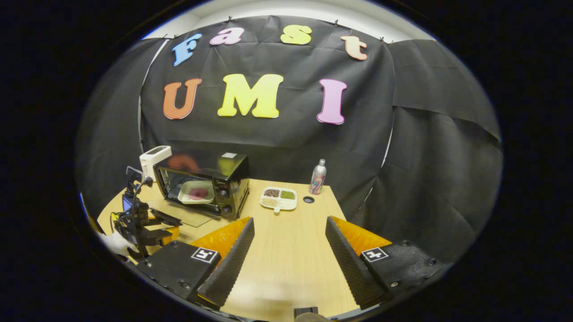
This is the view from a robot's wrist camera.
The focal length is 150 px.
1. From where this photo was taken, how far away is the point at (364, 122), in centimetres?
71 cm
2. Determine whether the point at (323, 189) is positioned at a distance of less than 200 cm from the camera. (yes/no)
Yes
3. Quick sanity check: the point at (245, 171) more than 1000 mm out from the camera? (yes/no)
No
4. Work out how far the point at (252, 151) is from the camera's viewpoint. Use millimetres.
769 mm
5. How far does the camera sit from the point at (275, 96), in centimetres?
67 cm
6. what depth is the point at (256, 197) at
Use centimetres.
64 cm
